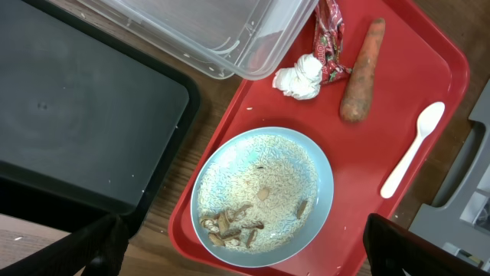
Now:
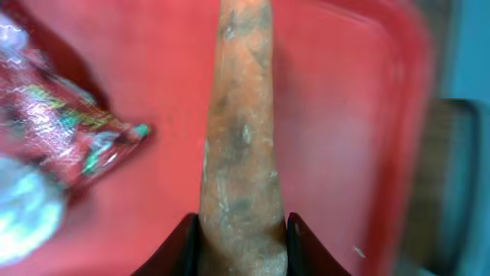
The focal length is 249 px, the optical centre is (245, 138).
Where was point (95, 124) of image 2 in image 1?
[340, 61]
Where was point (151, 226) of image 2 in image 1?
[334, 112]
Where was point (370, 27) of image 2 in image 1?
[442, 66]
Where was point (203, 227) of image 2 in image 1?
on the gripper
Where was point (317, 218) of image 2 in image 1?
[389, 142]
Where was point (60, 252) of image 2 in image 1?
[303, 106]
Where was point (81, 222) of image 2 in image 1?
[314, 97]
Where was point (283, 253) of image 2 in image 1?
moved
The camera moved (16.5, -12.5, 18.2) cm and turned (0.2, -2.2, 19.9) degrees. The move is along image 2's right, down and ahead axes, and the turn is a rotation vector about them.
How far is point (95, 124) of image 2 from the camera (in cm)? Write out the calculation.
In image 1: (340, 61)
Lens distortion: small
Corrected for the turn = (340, 61) rotated by (-0.2, 2.2, -19.9) degrees = (318, 31)
Disparity in x = 318 − 95 = 223 px
Pixels from centre = 318 − 245 = 73 px
Depth = (focal length × move right − pixels from centre × move ahead) ÷ disparity = (249 × 16.5 − 73 × 18.2) ÷ 223 = (4108.5 − 1328.6) ÷ 223 = 2779.9 ÷ 223 = 12.5 cm
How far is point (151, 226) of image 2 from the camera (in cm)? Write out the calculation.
In image 1: (334, 112)
Lens distortion: small
Corrected for the turn = (334, 112) rotated by (-0.2, 2.2, -19.9) degrees = (330, 82)
Disparity in x = 330 − 151 = 179 px
Pixels from centre = 330 − 245 = 85 px
Depth = (focal length × move right − pixels from centre × move ahead) ÷ disparity = (249 × 16.5 − 85 × 18.2) ÷ 179 = (4108.5 − 1547) ÷ 179 = 2561.5 ÷ 179 = 14.3 cm
